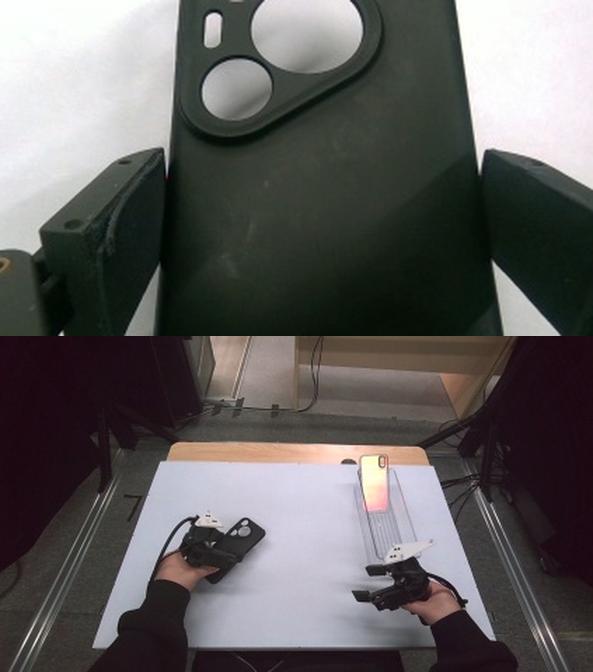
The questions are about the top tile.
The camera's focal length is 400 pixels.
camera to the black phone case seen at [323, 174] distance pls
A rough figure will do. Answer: 9 centimeters
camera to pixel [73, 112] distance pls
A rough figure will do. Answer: 13 centimeters
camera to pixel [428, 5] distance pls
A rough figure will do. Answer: 11 centimeters
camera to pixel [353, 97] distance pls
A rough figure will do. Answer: 10 centimeters
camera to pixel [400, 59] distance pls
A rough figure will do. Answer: 10 centimeters
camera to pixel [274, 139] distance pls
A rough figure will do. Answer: 9 centimeters
